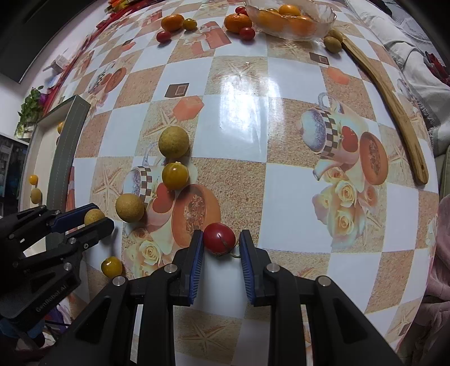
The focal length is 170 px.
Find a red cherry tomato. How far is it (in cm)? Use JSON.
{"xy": [219, 239], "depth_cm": 11.2}
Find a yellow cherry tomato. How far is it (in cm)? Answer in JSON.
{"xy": [111, 266], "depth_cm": 12.7}
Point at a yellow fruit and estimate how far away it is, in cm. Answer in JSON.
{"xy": [128, 205], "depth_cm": 12.5}
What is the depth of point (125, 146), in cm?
16.0
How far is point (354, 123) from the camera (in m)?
0.121
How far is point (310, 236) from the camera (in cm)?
11.8
